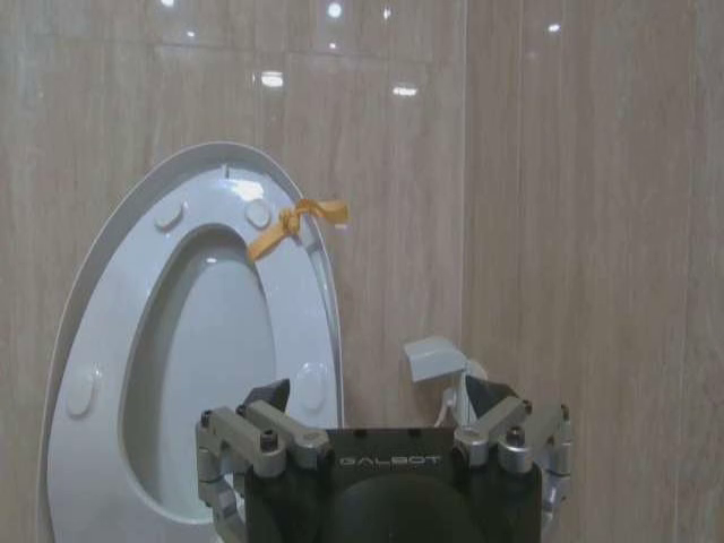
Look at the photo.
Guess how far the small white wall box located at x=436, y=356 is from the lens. 713 mm.
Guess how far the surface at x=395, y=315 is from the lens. 837 mm.
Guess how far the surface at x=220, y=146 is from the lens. 550 mm.
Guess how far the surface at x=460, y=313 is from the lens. 846 mm.
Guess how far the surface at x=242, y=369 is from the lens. 536 mm.
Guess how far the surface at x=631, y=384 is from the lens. 370 mm.
